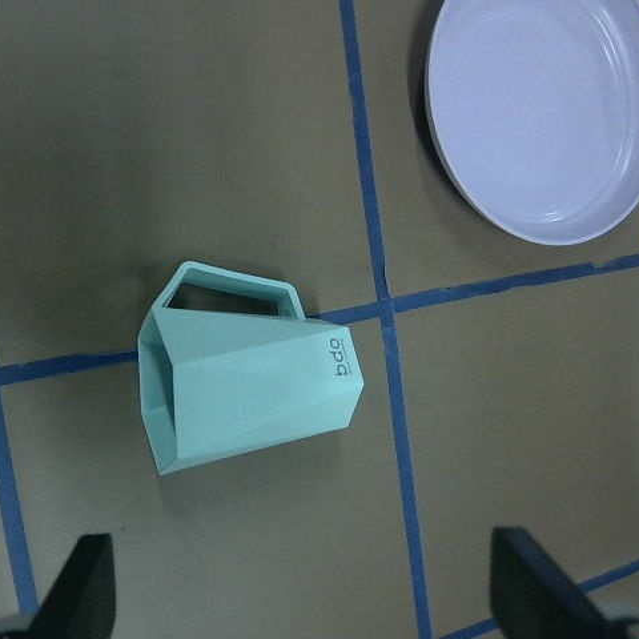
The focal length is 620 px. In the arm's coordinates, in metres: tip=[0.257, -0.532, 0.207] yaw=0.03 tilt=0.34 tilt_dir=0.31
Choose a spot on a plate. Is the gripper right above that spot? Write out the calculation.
Plate: pixel (547, 89)
Going straight down, the gripper lands at: (187, 441)
Gap right in the picture ≈ 0.272 m
Gap up in the picture ≈ 0.209 m
Picture right, in the arm's axes = (cos(yaw), sin(yaw)) = (cos(0.03), sin(0.03)) = (1.000, 0.030)
Picture up, in the arm's axes = (-sin(yaw), cos(yaw)) = (-0.030, 1.000)
Move = gap right × picture right + gap up × picture up = 0.272 × (1.000, 0.030) + 0.209 × (-0.030, 1.000) = (0.266, 0.217) m
Target = tip + move = (0.257, -0.532) + (0.266, 0.217) = (0.523, -0.315) m
Length of the move = √(0.266² + 0.217²) = 0.343 m
Lined up (within 0.02 m)? 0.343 ≥ 0.02, so no
